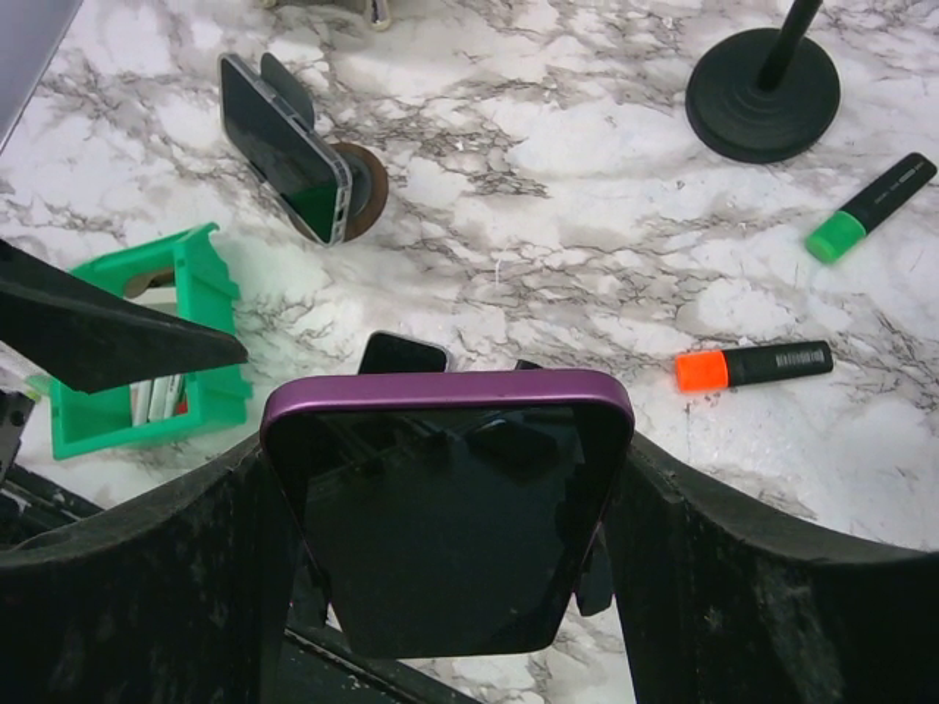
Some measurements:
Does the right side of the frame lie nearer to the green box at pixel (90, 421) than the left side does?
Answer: no
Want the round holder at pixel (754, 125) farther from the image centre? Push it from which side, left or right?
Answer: left
